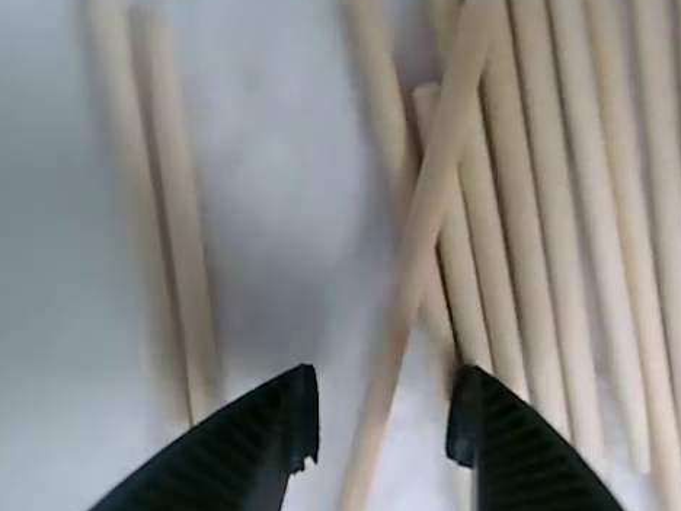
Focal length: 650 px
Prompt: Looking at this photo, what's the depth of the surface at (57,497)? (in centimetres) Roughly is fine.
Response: ~13 centimetres

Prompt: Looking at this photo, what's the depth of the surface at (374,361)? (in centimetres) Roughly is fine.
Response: ~14 centimetres

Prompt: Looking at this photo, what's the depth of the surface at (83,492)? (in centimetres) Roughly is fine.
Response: ~13 centimetres

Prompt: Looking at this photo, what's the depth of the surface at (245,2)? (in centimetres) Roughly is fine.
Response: ~12 centimetres

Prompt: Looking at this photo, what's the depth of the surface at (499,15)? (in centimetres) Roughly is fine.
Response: ~12 centimetres

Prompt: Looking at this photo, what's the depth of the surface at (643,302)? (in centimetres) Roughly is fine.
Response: ~14 centimetres

